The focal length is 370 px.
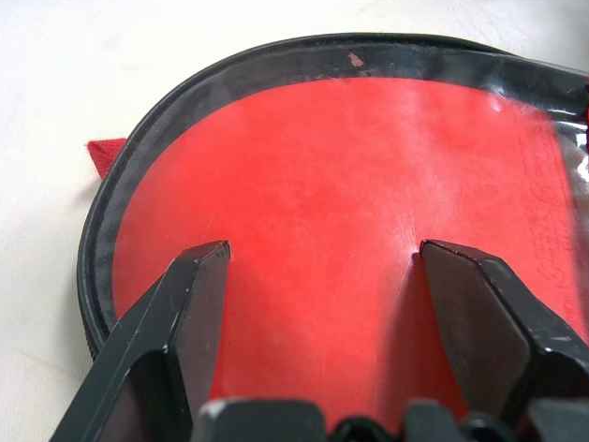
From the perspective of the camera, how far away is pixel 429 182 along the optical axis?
0.122 m

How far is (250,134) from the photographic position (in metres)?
0.134

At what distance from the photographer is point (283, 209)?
11.7 centimetres

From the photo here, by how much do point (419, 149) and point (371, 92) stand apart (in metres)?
0.032

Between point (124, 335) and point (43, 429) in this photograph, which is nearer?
point (124, 335)

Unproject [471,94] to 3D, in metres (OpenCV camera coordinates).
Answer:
(0.068, -0.049, 0.141)

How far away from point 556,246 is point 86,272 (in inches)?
5.40

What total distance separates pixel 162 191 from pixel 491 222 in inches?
4.13

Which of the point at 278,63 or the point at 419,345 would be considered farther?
the point at 278,63

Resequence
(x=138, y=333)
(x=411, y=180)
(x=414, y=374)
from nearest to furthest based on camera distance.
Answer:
(x=138, y=333) → (x=414, y=374) → (x=411, y=180)

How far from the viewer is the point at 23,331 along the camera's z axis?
0.107 meters

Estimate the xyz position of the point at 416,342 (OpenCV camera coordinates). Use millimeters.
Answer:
(32, 32, 95)

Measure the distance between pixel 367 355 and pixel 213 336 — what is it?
0.129ft

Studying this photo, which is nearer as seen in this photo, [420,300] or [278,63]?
[420,300]

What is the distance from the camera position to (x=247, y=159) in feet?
0.420

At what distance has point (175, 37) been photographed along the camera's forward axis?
7.53 inches

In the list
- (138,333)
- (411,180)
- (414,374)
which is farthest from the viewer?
(411,180)

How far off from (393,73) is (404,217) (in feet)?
0.219

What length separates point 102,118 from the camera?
0.519 feet

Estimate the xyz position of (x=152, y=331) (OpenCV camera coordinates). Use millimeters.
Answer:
(-24, 19, 62)

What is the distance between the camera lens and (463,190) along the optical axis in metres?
0.120

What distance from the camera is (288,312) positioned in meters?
0.100

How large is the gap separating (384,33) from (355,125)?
46 mm
